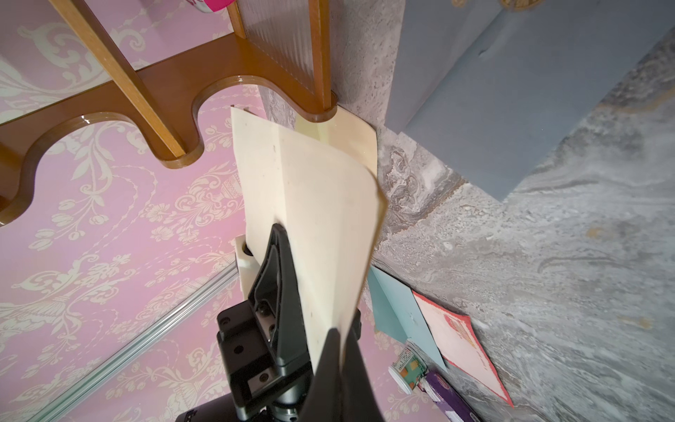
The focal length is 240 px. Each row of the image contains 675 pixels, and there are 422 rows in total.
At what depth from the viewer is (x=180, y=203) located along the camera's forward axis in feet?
1.699

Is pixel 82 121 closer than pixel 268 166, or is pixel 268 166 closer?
pixel 268 166

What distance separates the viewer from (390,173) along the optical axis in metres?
0.259

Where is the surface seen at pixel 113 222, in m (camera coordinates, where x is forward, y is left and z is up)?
(0.443, 0.420, -0.027)

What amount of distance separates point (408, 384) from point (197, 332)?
2.117 feet

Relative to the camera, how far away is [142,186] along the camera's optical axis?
437mm

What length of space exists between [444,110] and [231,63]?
0.811 ft

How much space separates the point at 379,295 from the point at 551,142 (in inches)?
16.42

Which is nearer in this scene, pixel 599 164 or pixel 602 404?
pixel 599 164

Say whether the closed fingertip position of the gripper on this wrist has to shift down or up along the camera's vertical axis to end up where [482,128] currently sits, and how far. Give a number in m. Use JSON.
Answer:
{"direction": "up", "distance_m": 0.098}

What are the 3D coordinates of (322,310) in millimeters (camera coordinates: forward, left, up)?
(116, 8, -47)

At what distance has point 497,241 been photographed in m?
0.193

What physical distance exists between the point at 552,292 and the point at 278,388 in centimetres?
21.1

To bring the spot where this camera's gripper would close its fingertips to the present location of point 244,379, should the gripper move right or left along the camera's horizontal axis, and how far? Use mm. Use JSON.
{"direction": "left", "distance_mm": 63}

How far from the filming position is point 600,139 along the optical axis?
0.368 ft

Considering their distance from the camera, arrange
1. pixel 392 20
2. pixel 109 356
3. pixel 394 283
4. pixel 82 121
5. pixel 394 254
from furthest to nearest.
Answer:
pixel 109 356, pixel 394 283, pixel 394 254, pixel 82 121, pixel 392 20

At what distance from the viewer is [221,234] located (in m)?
0.684

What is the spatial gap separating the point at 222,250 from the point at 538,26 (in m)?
0.804

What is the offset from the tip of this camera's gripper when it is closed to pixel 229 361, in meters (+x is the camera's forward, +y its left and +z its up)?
(0.070, 0.077, -0.050)

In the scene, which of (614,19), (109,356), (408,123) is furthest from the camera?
(109,356)

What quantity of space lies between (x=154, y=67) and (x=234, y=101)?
189mm

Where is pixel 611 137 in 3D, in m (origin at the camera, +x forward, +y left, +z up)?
(0.108, -0.126, 0.030)

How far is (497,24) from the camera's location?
0.117 meters

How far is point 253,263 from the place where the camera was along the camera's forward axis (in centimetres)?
23.4

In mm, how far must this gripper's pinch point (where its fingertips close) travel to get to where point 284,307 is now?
66

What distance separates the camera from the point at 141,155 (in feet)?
1.316

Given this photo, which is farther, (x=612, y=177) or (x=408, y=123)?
(x=408, y=123)
